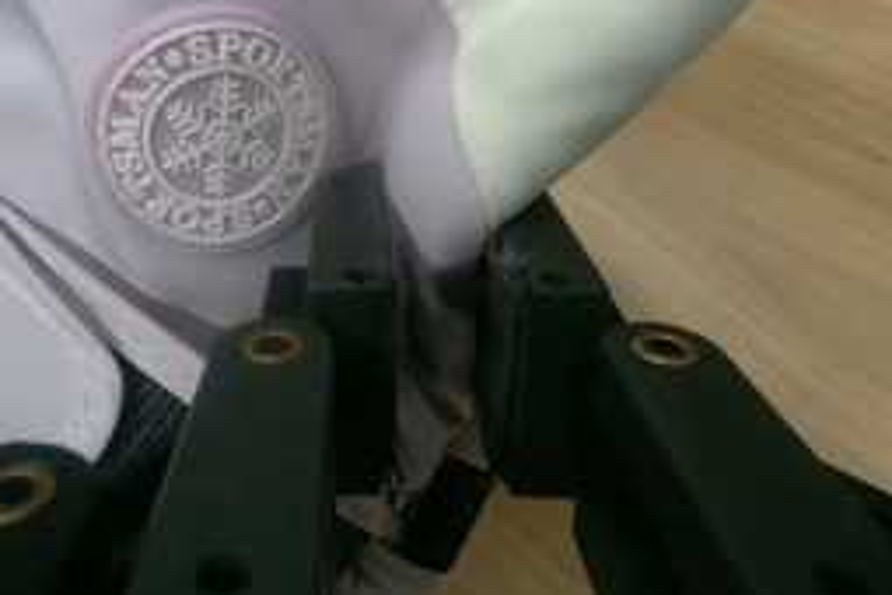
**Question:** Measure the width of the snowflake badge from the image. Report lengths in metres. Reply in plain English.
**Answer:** Close to 0.026 m.

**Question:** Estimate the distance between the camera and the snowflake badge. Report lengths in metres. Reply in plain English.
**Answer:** It's 0.085 m away.

